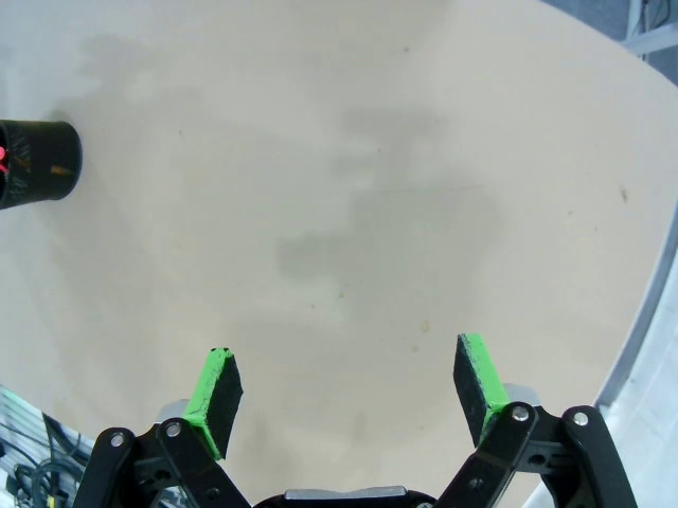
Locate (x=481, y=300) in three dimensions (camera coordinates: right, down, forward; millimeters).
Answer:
(123, 33, 317)

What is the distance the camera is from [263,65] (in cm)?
28.0

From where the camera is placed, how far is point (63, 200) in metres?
0.313

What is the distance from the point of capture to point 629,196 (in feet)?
0.947

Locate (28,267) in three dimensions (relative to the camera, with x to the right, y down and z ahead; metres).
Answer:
(-0.351, 0.006, 0.331)

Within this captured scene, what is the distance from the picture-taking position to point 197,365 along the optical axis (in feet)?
1.127

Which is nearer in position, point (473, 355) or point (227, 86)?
point (473, 355)

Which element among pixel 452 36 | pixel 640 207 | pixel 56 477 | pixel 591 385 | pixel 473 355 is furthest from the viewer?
pixel 56 477

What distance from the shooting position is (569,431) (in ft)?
0.274

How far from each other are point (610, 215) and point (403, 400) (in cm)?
26.4

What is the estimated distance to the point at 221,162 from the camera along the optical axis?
0.984 ft

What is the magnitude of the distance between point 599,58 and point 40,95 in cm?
55.5

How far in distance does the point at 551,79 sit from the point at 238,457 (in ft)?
1.580

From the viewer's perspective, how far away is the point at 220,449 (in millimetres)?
102

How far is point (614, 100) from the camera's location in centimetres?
26.9

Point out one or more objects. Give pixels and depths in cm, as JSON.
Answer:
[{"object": "pen holder", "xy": [37, 161], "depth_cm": 24.3}]

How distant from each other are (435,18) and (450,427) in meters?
0.376

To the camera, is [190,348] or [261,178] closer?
[261,178]
